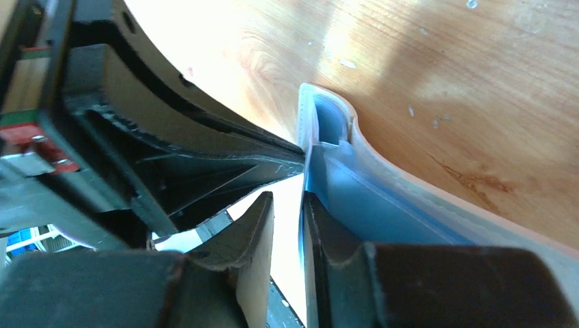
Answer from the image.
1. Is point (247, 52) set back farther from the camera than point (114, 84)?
Yes
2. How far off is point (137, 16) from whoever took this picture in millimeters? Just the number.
372
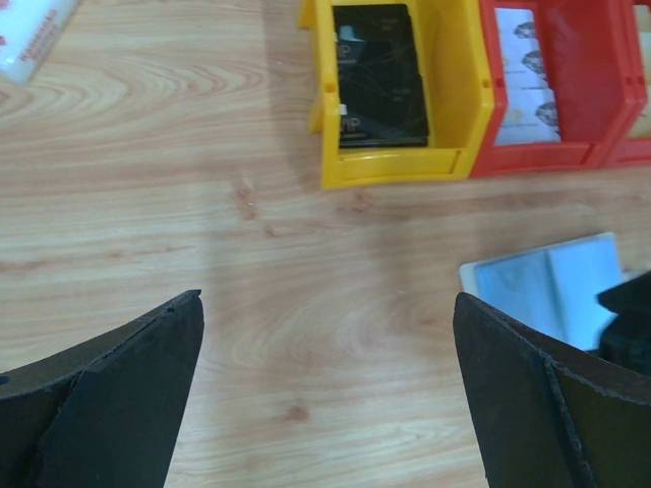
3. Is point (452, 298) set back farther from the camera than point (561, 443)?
Yes
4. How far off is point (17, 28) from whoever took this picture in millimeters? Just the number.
299
